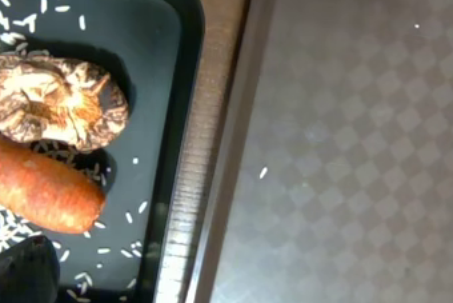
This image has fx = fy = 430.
The black tray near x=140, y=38 left of the gripper? yes
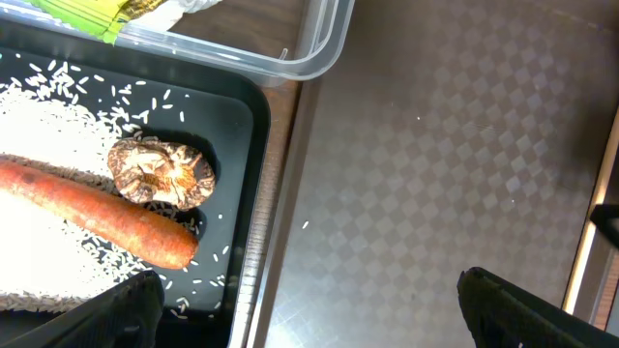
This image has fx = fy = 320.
The black tray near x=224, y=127 left of the gripper? yes
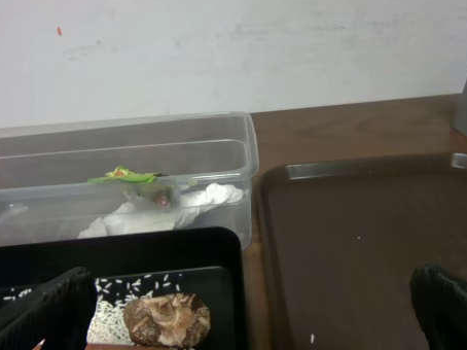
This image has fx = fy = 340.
The brown serving tray near x=365, y=217 left of the gripper? no
